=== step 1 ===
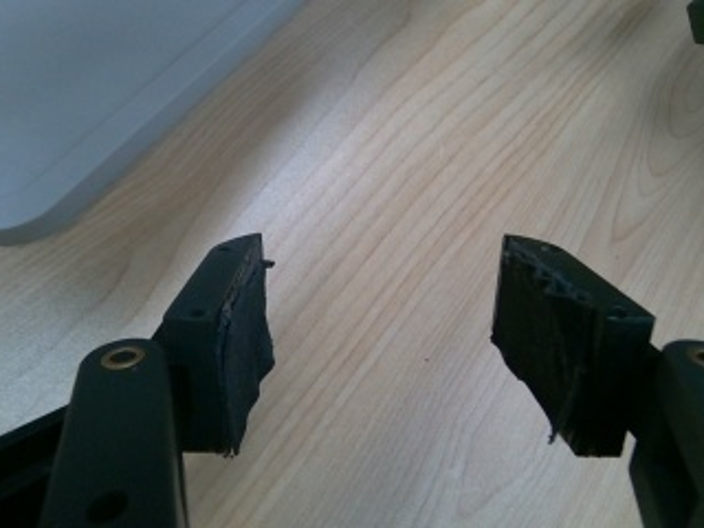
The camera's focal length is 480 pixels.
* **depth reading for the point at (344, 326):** 15.7 centimeters
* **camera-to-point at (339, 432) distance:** 14.7 centimeters
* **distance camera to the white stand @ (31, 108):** 13.9 centimeters
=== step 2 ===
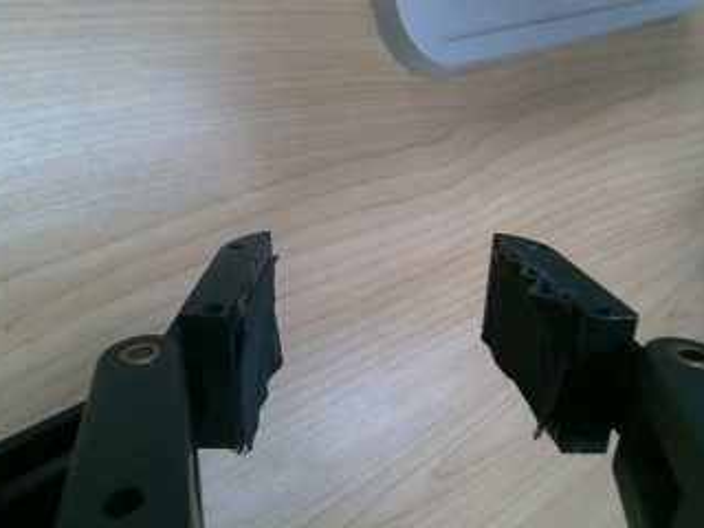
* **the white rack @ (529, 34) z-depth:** 20.4 centimeters
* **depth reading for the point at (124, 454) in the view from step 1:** 5.3 centimeters
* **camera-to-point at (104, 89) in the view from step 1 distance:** 14.7 centimeters
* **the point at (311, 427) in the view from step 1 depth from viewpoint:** 14.5 centimeters
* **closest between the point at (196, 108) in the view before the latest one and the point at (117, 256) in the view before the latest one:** the point at (117, 256) in the view before the latest one
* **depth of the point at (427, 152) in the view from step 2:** 18.8 centimeters
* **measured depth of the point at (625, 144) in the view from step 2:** 25.9 centimeters
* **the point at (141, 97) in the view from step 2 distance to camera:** 13.3 centimeters
